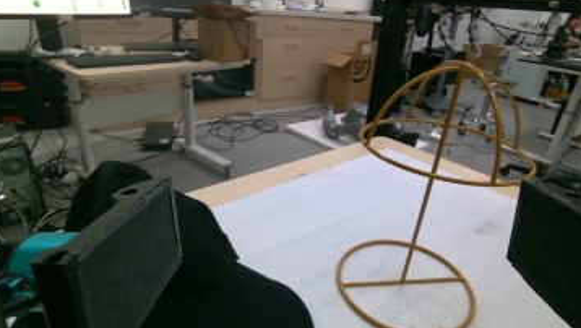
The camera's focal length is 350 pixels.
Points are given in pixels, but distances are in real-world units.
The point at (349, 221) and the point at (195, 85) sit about 2.51 m from each other.
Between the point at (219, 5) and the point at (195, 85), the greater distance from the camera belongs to the point at (195, 85).
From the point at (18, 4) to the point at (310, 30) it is 2.24 m.
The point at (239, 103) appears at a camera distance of 3.05 m.
